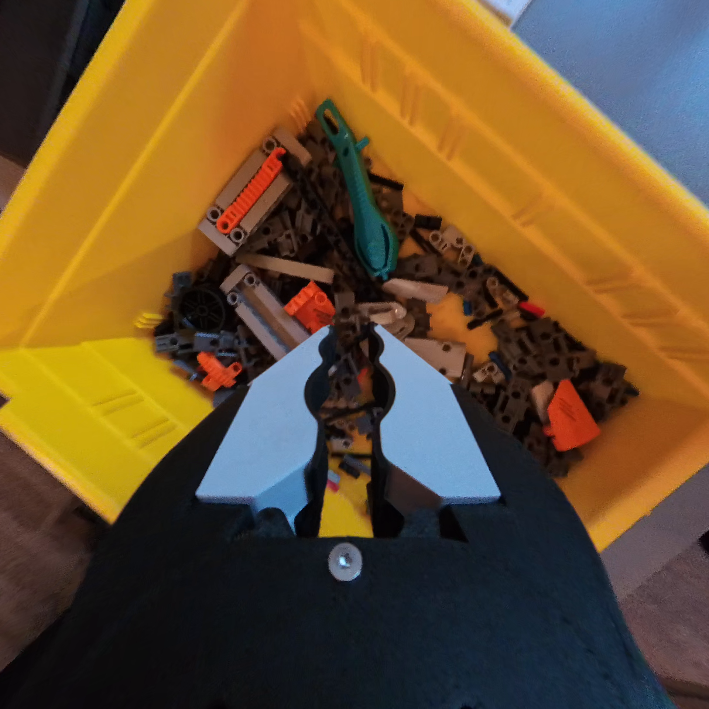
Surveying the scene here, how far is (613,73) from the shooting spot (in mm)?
171

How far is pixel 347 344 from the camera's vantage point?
0.19 metres

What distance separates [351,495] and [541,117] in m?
0.22

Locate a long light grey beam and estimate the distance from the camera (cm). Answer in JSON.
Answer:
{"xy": [264, 311], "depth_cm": 18.8}

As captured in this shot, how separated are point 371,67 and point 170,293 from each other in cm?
16.3

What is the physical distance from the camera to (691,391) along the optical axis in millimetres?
147

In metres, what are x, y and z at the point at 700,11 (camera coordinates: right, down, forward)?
(0.190, -0.188, 0.163)

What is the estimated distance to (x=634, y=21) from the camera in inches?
6.56

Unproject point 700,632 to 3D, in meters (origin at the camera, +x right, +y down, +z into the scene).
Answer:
(1.078, 0.866, 0.926)

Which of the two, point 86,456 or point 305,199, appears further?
point 305,199

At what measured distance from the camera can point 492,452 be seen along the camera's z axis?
73mm

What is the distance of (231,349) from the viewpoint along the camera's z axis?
0.19 meters

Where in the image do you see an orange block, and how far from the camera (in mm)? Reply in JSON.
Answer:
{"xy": [311, 305], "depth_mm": 181}

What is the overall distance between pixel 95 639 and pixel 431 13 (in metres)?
0.17

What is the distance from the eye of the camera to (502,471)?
6.9 centimetres

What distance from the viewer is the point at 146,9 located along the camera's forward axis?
94 millimetres

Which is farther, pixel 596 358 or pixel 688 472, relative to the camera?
pixel 596 358

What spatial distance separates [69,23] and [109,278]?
160mm

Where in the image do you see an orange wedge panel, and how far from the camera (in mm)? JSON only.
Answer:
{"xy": [568, 418], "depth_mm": 178}
